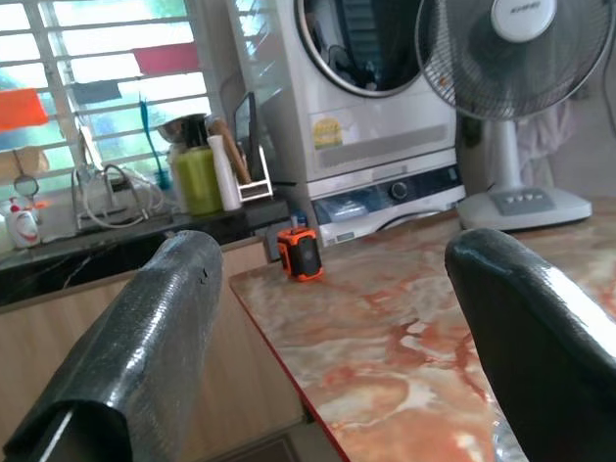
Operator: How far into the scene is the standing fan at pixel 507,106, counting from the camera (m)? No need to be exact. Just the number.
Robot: 0.76
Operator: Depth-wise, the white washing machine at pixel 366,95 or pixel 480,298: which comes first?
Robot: pixel 480,298
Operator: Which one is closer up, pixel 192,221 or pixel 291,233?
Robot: pixel 291,233
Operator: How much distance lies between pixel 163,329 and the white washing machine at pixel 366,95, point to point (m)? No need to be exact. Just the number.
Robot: 1.10
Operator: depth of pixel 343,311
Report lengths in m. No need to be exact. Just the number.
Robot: 0.58
